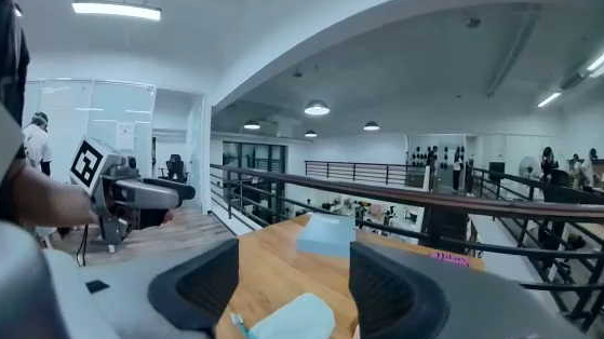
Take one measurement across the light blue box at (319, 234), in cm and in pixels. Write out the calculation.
Actual size ≈ 23.0 cm
Endpoints: (301, 232), (354, 238)
Size in the image = √((354 − 301)² + (238 − 232)²) = 53 px
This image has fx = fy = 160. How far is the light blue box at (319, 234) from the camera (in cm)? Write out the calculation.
Depth = focal length × actual size ÷ size in the image = 160 × 23.0 ÷ 53 = 69.4 cm
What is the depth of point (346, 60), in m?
3.185
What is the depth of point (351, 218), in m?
0.842
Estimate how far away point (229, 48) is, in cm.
240.8
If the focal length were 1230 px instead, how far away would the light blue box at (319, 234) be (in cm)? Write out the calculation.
Depth = focal length × actual size ÷ size in the image = 1230 × 23.0 ÷ 53 = 533.8 cm
